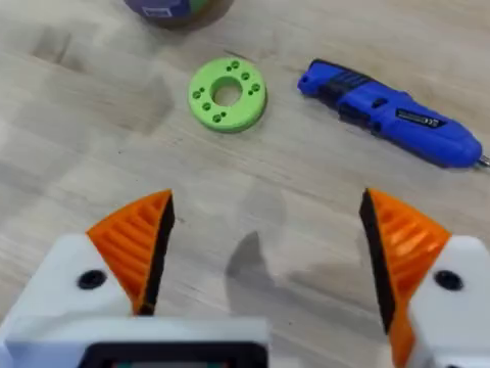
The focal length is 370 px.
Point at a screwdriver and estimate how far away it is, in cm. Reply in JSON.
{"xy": [373, 106], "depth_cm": 39.5}
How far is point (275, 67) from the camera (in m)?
0.455
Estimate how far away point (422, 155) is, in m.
0.421
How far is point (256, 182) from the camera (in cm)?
42.6
